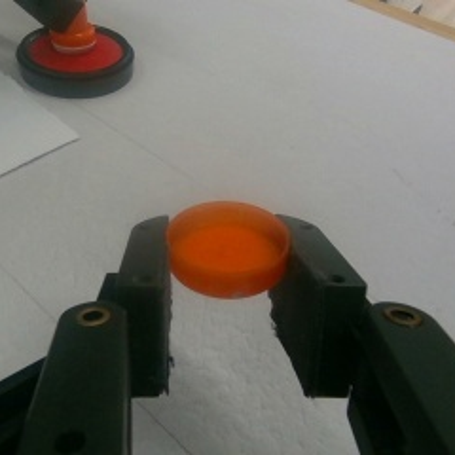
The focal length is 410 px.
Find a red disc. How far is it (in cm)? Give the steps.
Pixel: (103, 55)
Edge pixels: (29, 55), (122, 52)
Size in the image = sqrt((122 - 29)**2 + (55 - 52)**2) = 93 px
Actual size ~ 5.4 cm
Distance = focal length * actual size / size in the image = 410 * 5.4 / 93 = 23.8 cm
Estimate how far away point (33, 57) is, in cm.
23.6
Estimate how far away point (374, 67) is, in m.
0.30
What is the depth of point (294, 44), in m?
0.31
